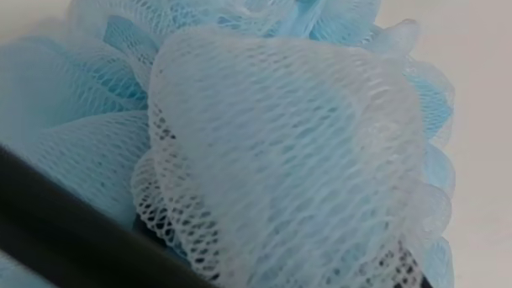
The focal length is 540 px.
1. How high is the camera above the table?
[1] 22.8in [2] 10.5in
2
